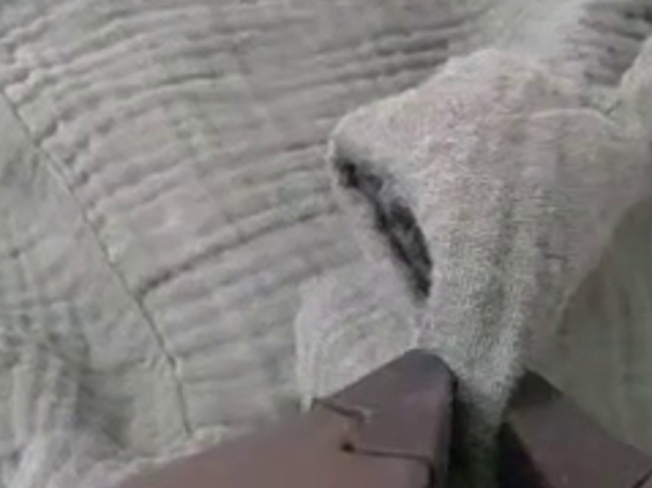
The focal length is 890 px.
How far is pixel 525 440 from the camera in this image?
8.0cm

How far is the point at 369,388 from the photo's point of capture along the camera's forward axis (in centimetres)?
8.6

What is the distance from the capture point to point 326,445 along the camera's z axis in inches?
2.83

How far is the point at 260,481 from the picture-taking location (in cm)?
6.3
